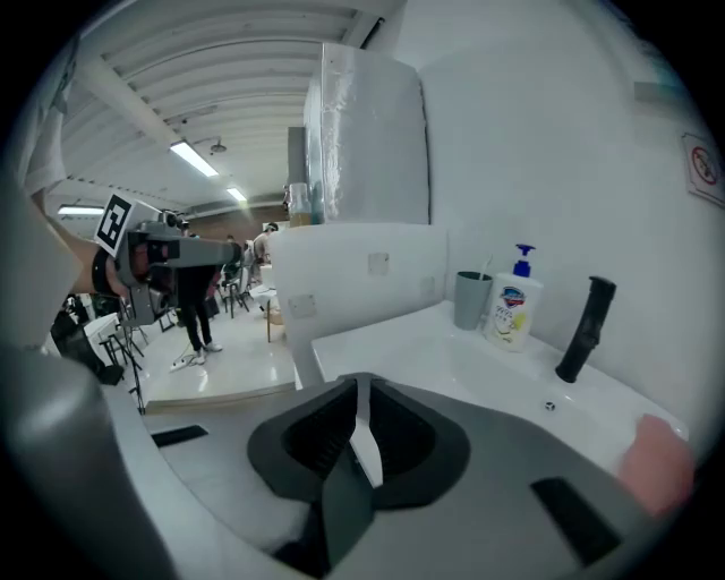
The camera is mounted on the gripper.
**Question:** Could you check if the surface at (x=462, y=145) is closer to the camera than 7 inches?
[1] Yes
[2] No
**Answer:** 2

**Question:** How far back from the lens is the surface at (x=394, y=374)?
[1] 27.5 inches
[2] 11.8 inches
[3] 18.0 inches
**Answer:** 2

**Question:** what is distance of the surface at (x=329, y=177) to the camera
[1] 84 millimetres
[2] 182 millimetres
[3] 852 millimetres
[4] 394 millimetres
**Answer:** 4

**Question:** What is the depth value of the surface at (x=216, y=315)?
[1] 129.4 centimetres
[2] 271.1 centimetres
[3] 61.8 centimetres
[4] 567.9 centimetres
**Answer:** 2

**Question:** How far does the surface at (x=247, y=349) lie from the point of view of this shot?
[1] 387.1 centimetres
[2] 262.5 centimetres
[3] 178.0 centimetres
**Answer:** 3

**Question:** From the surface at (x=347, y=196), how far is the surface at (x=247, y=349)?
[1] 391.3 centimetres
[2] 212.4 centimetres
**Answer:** 2

